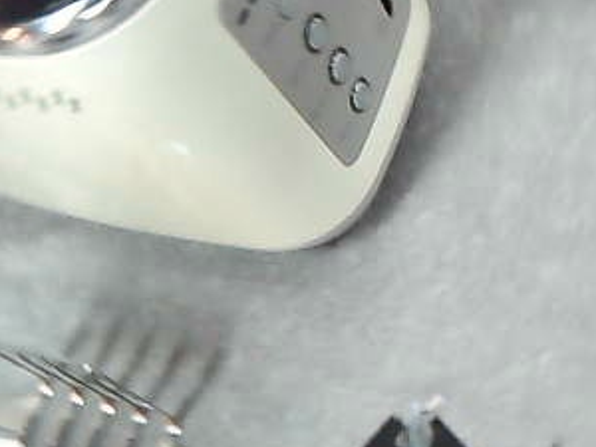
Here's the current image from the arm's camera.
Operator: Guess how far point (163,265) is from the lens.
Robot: 44.9 cm
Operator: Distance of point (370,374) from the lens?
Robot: 37.9 cm
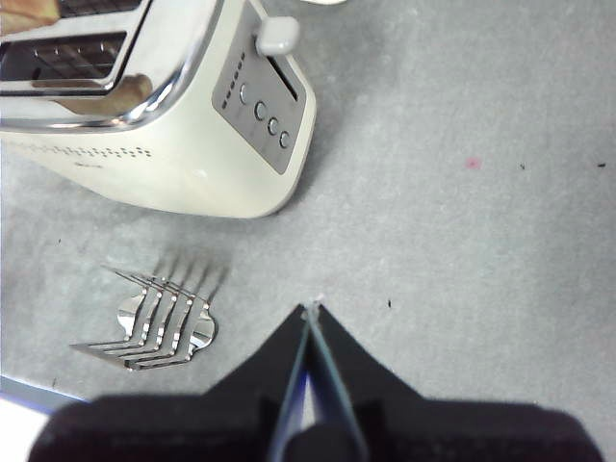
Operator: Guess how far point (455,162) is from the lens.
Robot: 36.4 cm
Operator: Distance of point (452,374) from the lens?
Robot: 31.7 cm
